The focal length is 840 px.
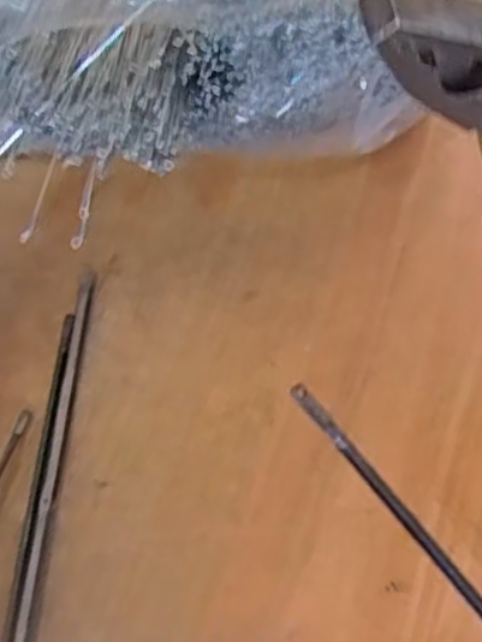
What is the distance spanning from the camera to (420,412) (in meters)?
0.281

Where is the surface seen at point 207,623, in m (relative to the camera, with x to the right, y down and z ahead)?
(-0.009, 0.088, 0.248)

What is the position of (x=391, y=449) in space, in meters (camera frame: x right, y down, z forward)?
(0.050, 0.043, 0.276)

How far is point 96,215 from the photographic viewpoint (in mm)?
341

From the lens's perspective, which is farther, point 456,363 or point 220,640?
point 456,363

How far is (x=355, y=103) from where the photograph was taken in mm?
315

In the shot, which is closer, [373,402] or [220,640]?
[220,640]

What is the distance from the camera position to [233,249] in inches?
12.80

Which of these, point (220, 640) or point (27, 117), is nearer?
point (220, 640)

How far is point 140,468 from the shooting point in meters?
0.282

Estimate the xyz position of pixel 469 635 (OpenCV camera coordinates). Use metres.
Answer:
(0.067, 0.092, 0.241)

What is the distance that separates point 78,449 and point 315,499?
0.082 meters

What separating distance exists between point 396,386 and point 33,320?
13.7 centimetres

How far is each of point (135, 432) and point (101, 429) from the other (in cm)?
1.2

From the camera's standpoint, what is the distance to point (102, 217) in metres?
0.342

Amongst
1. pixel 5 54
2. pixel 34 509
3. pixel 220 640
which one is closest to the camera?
pixel 220 640

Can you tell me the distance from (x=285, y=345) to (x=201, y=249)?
5.6 centimetres

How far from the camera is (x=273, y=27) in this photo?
0.962 ft

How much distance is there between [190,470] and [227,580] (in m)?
0.040

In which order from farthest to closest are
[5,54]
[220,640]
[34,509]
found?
[5,54]
[34,509]
[220,640]

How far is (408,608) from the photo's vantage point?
248mm

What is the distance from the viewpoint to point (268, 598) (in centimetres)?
25.0

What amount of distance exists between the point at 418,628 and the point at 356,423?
69 mm
